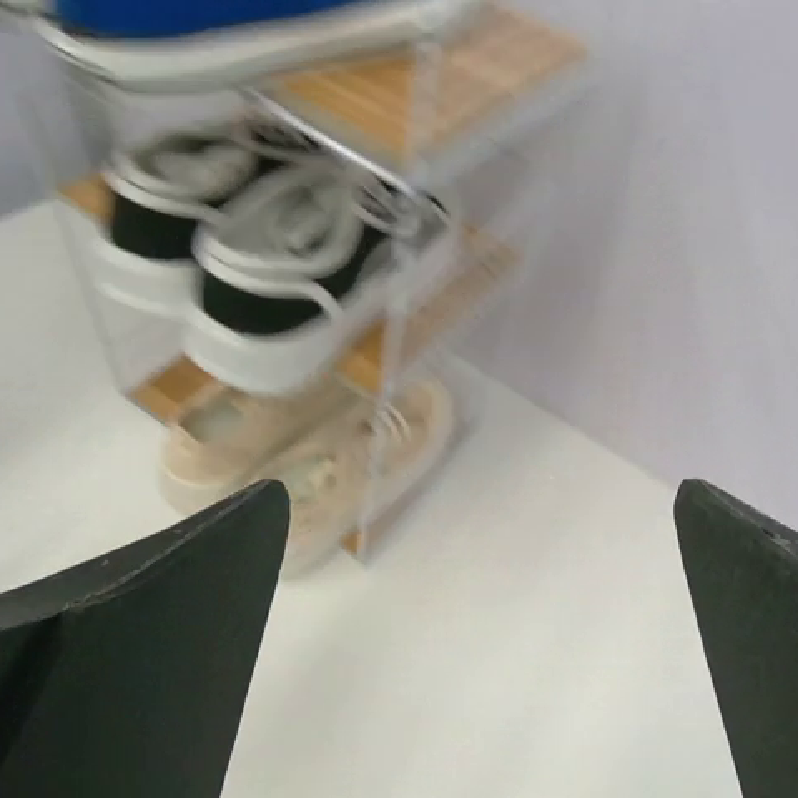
| the white sole @ x=152, y=286 lateral offset | left: 19.6 cm |
| required lateral move for the shelved blue shoe @ x=140, y=45 | left |
